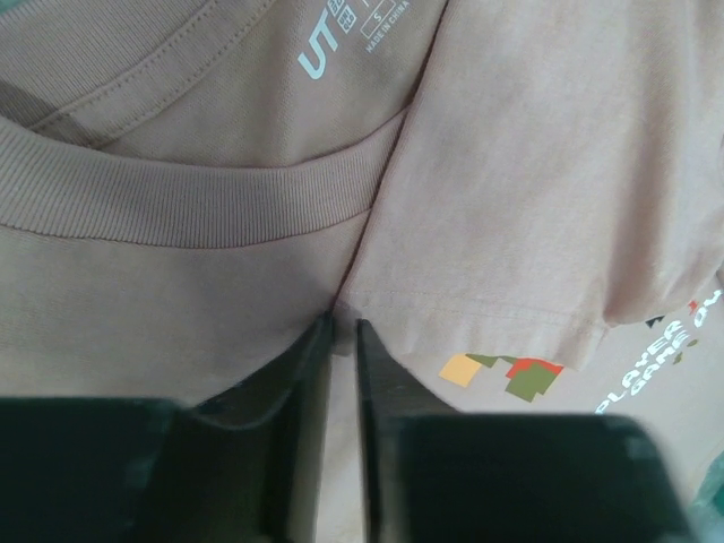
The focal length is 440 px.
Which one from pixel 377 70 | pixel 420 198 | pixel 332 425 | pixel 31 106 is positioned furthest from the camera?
pixel 332 425

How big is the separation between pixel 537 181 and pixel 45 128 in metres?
0.149

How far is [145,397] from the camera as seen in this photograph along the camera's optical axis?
0.453 feet

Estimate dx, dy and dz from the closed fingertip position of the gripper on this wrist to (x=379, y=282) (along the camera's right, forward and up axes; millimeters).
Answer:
(12, 1, 15)

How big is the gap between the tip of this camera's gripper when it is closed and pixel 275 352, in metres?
0.025

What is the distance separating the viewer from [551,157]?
15.9 centimetres

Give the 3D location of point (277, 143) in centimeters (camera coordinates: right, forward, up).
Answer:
(-2.2, 11.9, 3.5)

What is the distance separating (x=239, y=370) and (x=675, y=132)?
0.184m

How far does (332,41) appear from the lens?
0.113 m

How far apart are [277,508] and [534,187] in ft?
0.459

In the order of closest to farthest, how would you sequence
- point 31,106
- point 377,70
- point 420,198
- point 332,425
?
point 31,106 < point 377,70 < point 420,198 < point 332,425

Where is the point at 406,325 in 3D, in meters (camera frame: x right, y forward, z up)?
(0.017, 0.164, -0.019)

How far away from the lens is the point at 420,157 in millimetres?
137

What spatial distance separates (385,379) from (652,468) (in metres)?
0.063

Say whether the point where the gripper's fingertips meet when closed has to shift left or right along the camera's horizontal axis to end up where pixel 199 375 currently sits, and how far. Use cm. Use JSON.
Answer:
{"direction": "left", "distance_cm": 4.6}

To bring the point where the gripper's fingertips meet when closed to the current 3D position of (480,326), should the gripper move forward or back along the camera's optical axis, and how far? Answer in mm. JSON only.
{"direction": "forward", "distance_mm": 35}

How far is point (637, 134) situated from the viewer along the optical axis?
170 millimetres

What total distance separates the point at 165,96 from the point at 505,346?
16.5 centimetres

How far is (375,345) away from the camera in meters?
0.114

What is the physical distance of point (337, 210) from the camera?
0.136 meters

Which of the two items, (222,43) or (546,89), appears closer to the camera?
(222,43)

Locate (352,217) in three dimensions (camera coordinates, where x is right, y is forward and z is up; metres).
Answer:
(-0.003, 0.139, 0.018)

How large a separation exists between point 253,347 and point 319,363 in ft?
0.130

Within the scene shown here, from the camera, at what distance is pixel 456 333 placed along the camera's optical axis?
0.589 ft

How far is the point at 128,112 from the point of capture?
0.331ft

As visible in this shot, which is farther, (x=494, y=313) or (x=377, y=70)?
(x=494, y=313)
